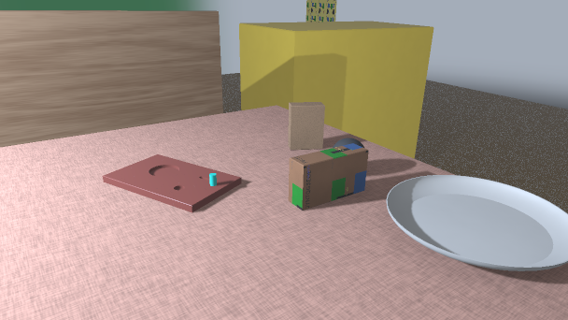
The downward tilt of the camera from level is 22°.
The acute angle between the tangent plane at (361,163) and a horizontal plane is 90°.
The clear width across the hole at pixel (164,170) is 36 mm.
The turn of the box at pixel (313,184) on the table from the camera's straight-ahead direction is 56°.
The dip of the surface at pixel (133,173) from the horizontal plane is 0°.
